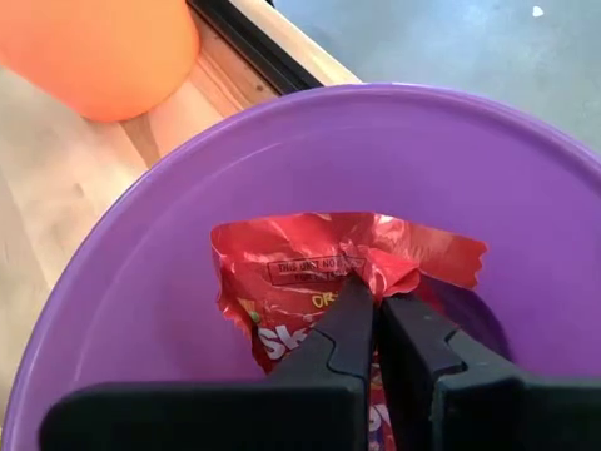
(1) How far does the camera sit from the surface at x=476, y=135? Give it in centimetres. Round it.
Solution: Approximately 10 cm.
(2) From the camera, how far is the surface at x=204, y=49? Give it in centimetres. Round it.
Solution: Approximately 31 cm.
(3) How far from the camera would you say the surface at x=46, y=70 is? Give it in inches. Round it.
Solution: Approximately 10 in.
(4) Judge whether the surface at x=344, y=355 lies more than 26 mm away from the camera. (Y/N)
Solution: Y.
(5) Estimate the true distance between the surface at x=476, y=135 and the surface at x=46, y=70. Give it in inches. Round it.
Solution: Approximately 10 in.
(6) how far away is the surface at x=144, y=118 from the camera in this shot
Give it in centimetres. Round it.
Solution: Approximately 29 cm.
